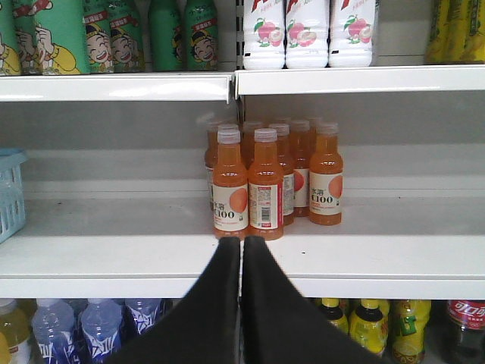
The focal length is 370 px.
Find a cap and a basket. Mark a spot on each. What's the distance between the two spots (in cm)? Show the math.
Cap: at (263, 136), depth ≈ 64.1 cm
Basket: at (12, 208), depth ≈ 69.9 cm
Offset across the image ≈ 47.7 cm
Depth offset = 69.9 − 64.1 = 5.8 cm
Straight-line distance = √(offset across the image² + depth offset²) = √(47.7² + 5.8²) = 48.1 cm
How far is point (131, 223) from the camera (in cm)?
76.2
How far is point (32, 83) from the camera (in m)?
0.49
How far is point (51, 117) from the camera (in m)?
0.86
